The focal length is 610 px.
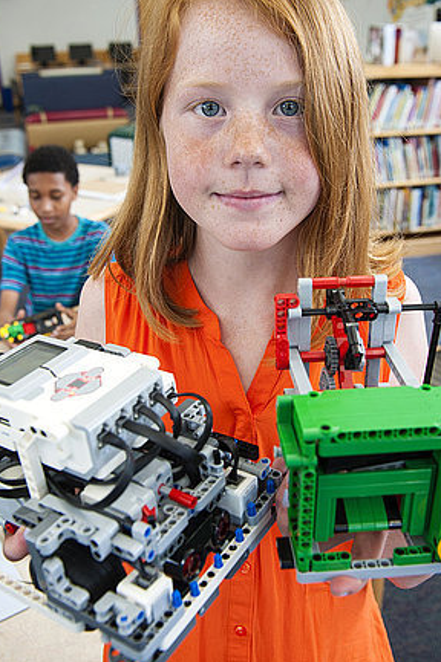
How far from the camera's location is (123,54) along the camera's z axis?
119 cm

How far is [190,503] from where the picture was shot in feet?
2.27

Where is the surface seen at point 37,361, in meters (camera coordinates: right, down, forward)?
(-0.22, 0.04, 0.74)

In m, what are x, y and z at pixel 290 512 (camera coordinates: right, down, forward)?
(0.08, 0.21, 0.70)

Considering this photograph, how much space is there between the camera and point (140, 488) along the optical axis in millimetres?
663

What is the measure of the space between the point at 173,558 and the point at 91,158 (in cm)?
536

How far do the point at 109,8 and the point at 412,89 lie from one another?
34.9 ft

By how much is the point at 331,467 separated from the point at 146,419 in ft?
0.73

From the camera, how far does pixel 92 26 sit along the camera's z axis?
43.1 feet

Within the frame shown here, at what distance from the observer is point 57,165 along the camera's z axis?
2.78 meters

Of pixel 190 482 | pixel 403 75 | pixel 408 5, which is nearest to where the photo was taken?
pixel 190 482

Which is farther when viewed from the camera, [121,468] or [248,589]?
[248,589]

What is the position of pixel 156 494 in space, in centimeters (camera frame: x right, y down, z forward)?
(-7, 18, 69)

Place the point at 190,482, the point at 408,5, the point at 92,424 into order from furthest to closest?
the point at 408,5 > the point at 190,482 > the point at 92,424

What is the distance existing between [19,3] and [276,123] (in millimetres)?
14437

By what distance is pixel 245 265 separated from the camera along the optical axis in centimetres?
99

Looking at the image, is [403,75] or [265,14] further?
[403,75]

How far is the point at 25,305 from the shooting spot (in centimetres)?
461

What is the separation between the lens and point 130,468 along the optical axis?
0.64 meters

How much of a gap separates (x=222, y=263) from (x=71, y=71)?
10.5 metres

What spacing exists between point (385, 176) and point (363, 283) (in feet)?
14.1

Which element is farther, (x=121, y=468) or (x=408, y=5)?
(x=408, y=5)

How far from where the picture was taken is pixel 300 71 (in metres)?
0.78
